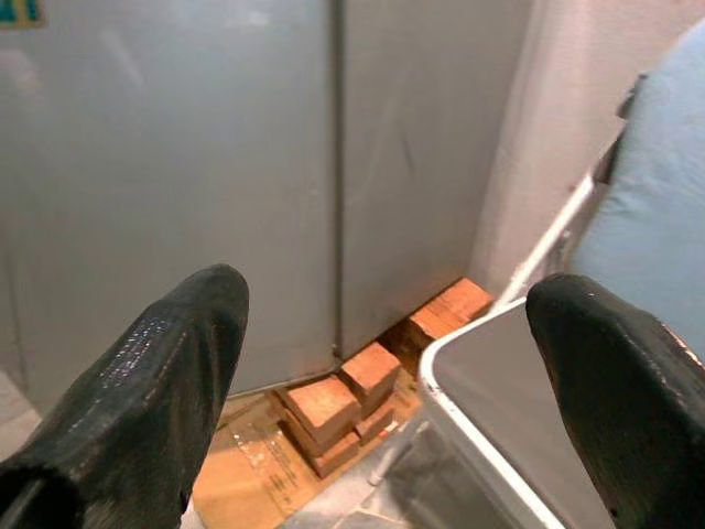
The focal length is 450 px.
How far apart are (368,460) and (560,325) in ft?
2.918

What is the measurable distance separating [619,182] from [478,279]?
0.512 metres

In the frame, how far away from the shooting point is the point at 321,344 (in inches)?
30.12

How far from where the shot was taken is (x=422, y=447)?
90.8 cm

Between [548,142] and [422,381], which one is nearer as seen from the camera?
[422,381]

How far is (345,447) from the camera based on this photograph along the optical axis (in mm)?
845

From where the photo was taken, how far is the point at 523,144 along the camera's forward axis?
841 mm

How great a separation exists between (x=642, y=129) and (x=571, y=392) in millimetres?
566

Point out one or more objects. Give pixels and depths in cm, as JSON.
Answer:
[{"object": "bricks", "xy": [340, 401], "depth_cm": 79.1}]

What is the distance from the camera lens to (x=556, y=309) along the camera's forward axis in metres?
0.088

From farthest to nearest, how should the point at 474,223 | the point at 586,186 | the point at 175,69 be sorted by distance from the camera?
the point at 474,223 → the point at 586,186 → the point at 175,69

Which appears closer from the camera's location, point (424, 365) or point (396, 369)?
point (424, 365)

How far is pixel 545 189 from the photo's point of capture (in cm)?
84.2

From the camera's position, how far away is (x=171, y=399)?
0.207ft

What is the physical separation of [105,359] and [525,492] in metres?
0.496

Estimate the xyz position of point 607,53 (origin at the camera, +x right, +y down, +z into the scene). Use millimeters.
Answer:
(390, -314, 669)

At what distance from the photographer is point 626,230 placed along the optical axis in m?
0.534

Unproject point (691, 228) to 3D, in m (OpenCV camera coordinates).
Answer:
(0.372, -0.033, 0.481)
